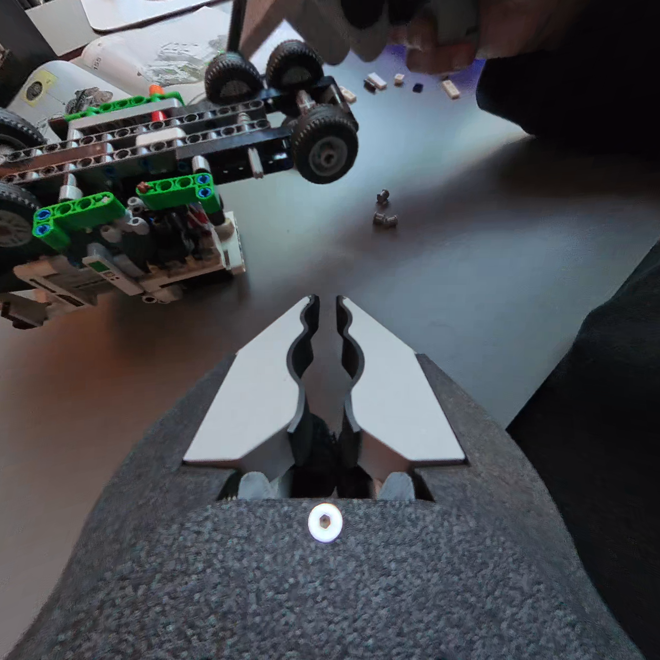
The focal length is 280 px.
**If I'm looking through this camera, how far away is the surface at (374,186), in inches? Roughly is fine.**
9

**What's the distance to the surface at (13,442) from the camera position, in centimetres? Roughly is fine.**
16

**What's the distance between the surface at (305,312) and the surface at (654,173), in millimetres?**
308

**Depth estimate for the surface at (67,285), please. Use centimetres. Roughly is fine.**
15

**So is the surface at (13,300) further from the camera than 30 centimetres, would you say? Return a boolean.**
false

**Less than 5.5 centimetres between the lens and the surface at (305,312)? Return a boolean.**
false

